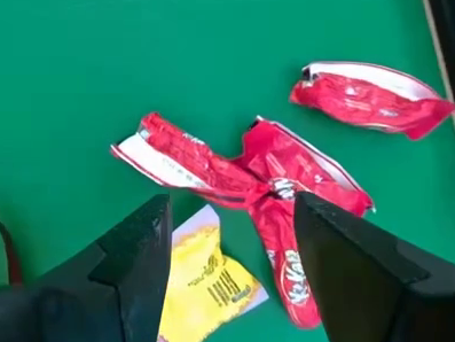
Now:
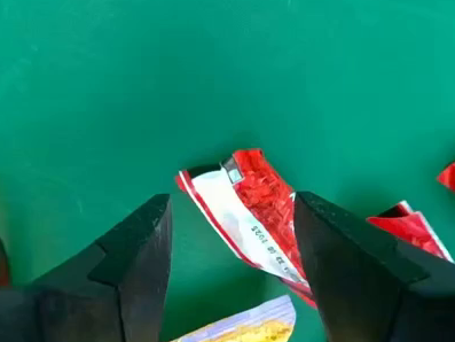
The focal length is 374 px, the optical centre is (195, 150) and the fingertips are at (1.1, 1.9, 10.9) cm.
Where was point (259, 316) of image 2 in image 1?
[194, 225]
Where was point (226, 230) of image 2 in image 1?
[149, 170]
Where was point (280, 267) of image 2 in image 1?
[190, 183]
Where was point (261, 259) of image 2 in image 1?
[176, 181]
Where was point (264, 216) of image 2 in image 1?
[169, 152]
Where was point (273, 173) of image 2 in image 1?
[168, 124]
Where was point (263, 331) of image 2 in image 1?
[199, 234]
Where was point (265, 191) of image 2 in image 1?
[166, 136]
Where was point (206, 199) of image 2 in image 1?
[131, 155]
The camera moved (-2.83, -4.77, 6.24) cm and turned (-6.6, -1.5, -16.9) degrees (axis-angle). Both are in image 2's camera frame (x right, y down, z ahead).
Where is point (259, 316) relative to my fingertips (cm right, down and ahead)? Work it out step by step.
Match in image 1: (194, 225)
Lens distortion: small
Without the rotation = (194, 225) rotated by (6.6, 1.5, 16.9) degrees = (188, 180)
Disparity in y = 180 - 316 = -136 px
Pixels from centre = 180 - 150 = 30 px
Depth = (focal length * move down - pixels from centre * move ahead) / disparity = (374 * (-4.77) - 30 * 6.24) / (-136) = (-1783.98 - 187.2) / (-136) = -1971.18 / (-136) = 14.5 cm
Right of the camera = (x - centre x) * depth / focal length = (259 - 195) * 14.5 / 374 = 2.5 cm
Down from the camera = (y - centre y) * depth / focal length = (316 - 150) * 14.5 / 374 = 6.4 cm
Offset = (right, down, depth) - fingertips = (2.5, 6.4, 14.5) - (1.1, 1.9, 10.9) = (1.4, 4.5, 3.6) cm
Would closing now pinch that exact spot? no
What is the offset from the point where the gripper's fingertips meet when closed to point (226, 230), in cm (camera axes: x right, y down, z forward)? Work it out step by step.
Match in image 1: (149, 170)
Lens distortion: small
Without the rotation = (149, 170) rotated by (6.6, 1.5, 16.9) degrees = (161, 115)
Disparity in y = 115 - 230 = -115 px
Pixels from centre = 115 - 150 = -35 px
Depth = (focal length * move down - pixels from centre * move ahead) / disparity = (374 * (-4.77) - (-35) * 6.24) / (-115) = (-1783.98 - (-218.4)) / (-115) = -1565.58 / (-115) = 13.6 cm
Right of the camera = (x - centre x) * depth / focal length = (226 - 195) * 13.6 / 374 = 1.1 cm
Down from the camera = (y - centre y) * depth / focal length = (230 - 150) * 13.6 / 374 = 2.9 cm
Offset = (right, down, depth) - fingertips = (1.1, 2.9, 13.6) - (1.1, 1.9, 10.9) = (0.0, 1.0, 2.7) cm
Would closing now pinch that exact spot? no
